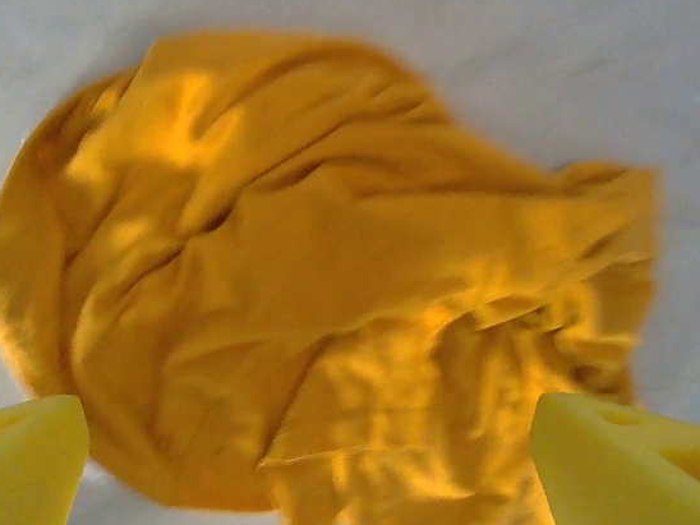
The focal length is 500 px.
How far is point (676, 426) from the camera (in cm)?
7.5
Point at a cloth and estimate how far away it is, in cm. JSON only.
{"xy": [307, 300], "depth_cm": 28.1}
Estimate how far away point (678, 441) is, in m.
0.07
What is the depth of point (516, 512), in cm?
31.9
